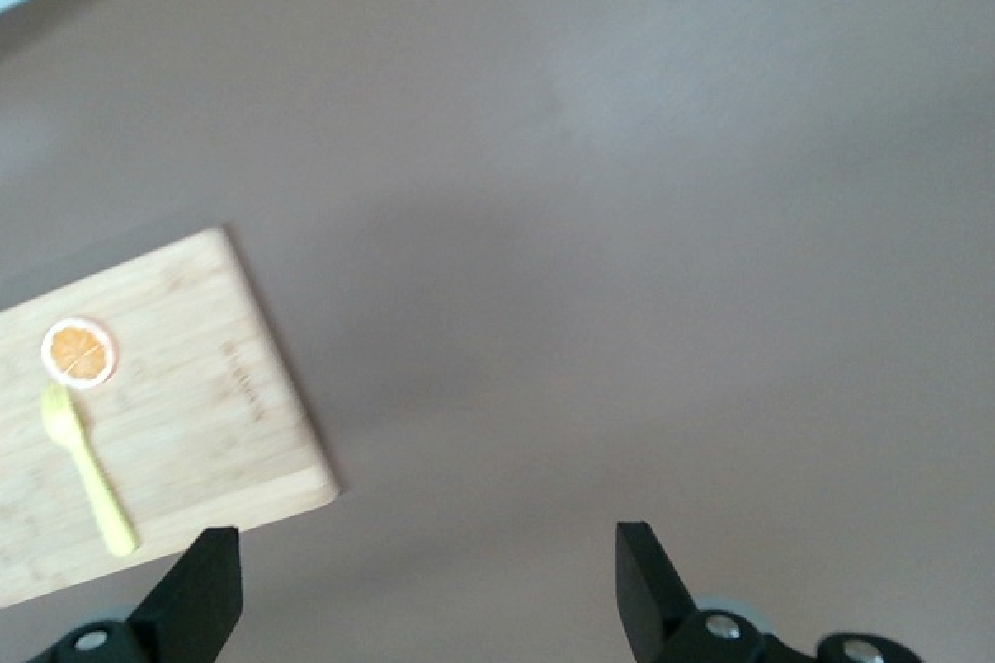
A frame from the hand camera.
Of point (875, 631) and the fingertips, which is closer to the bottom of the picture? Point (875, 631).
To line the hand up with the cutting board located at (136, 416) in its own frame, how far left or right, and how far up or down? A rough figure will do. Left: 25 cm, down: 7 cm.
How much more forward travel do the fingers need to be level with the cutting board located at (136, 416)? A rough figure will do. 34 cm.
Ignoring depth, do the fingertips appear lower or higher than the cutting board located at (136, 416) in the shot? Lower.
